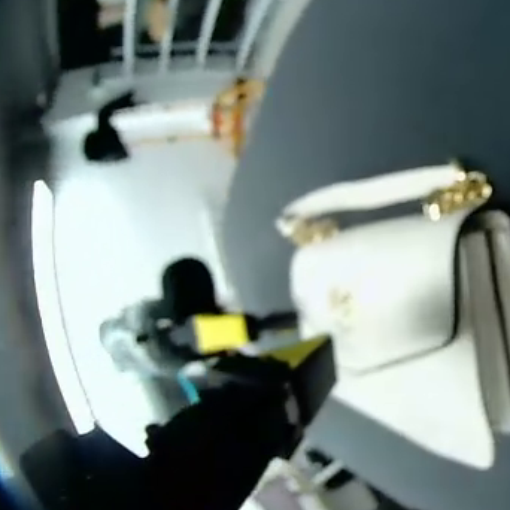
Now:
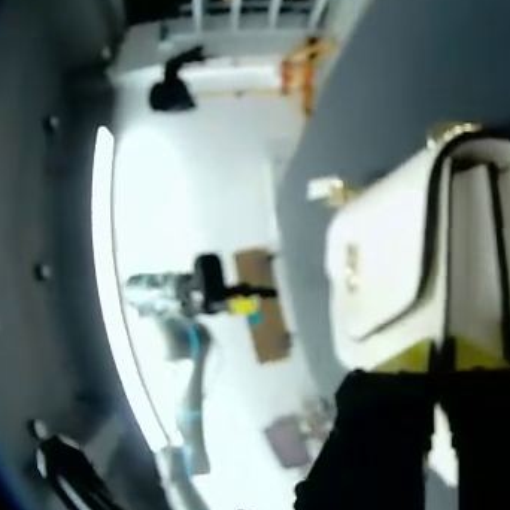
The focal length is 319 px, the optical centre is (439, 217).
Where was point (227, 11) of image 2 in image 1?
[156, 54]
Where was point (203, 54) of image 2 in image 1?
[134, 100]
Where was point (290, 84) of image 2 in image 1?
[220, 128]
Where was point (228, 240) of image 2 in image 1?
hidden
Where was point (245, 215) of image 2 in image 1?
hidden
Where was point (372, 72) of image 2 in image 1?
out of view
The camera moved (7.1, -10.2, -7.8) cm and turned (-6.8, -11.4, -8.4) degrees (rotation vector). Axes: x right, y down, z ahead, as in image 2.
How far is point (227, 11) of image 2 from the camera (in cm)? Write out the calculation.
Same point in image 1: (156, 54)
Lens distortion: too large to triangulate
Depth by eye ~ 243.6 cm
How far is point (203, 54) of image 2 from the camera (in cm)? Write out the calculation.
Same point in image 1: (134, 100)
Lens distortion: too large to triangulate
Depth by eye ~ 218.1 cm
